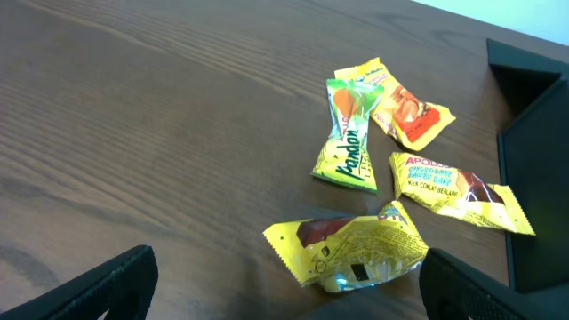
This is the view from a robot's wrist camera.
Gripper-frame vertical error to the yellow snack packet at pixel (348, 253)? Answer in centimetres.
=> Down by 6.1cm.
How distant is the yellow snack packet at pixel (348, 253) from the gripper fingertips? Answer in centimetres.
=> 9.9cm.
